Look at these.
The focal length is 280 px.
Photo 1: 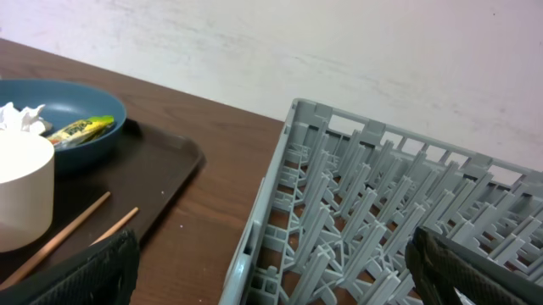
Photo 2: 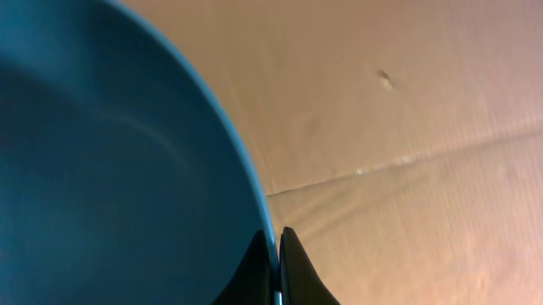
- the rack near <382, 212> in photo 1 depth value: 14in.
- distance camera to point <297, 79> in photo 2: 15in.
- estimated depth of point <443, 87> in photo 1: 21in.
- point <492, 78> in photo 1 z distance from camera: 20in.
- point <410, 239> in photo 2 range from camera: 16in.
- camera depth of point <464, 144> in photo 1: 23in.
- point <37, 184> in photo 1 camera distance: 8in.
